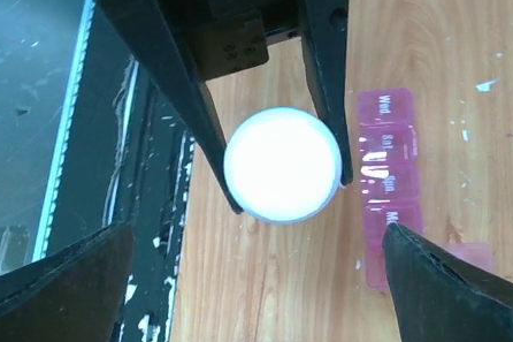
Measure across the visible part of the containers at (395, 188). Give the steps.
True size ≈ 4.0 cm
Edge pixels: (360, 191), (419, 187)
Apparent size = √((419 − 360)² + (191 − 187)²) = 59 px
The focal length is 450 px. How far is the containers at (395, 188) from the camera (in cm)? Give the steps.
Distance = focal length × true size / apparent size = 450 × 4.0 / 59 = 30.5 cm
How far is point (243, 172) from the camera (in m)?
0.16
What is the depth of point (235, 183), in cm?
16.6
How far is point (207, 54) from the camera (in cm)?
22.5
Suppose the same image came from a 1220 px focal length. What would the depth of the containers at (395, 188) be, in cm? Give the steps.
Distance = focal length × true size / apparent size = 1220 × 4.0 / 59 = 82.7 cm
